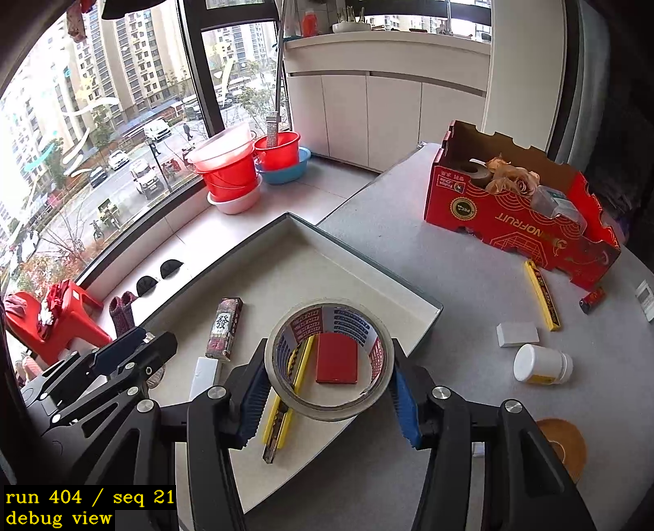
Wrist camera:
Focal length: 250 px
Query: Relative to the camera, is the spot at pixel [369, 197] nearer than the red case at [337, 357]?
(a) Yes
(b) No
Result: b
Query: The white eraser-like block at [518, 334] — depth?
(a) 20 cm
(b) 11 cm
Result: a
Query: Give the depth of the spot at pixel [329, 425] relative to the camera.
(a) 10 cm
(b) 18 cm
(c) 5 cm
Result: b
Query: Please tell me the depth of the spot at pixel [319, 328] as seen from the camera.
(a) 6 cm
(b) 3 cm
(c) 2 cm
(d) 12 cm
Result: d
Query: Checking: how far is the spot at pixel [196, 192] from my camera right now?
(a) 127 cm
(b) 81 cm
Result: a
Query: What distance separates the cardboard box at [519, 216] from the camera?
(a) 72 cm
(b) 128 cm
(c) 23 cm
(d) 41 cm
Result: c
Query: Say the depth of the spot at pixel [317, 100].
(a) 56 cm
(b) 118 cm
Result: b
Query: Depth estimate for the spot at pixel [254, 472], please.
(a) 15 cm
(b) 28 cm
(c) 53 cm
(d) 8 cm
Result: a
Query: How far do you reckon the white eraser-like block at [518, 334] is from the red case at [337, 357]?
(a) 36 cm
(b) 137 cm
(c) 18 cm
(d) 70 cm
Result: c
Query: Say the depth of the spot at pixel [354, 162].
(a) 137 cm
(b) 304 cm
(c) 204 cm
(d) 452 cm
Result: a
